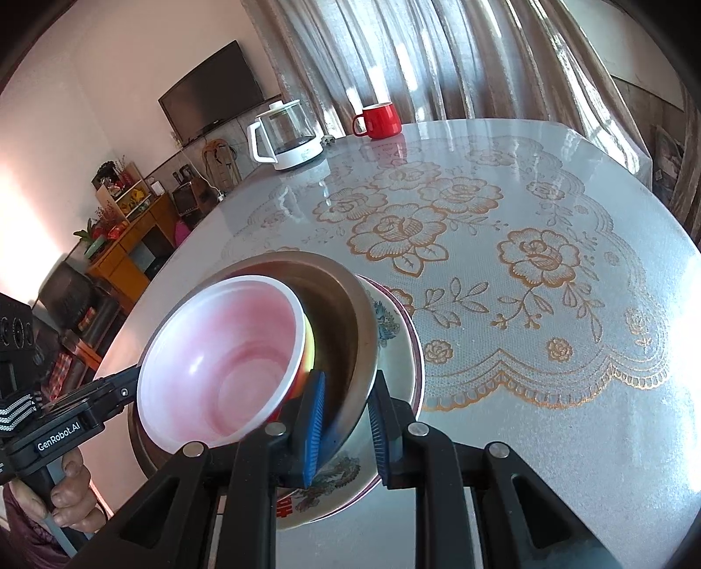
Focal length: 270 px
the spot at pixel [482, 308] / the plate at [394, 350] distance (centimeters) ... 9.4
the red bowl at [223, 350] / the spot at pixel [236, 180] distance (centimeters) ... 234.0
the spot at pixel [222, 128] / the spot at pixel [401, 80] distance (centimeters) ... 147.3
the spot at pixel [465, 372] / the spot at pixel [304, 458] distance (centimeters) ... 13.5
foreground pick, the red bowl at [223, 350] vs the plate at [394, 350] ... plate
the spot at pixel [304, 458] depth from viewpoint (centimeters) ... 6.8
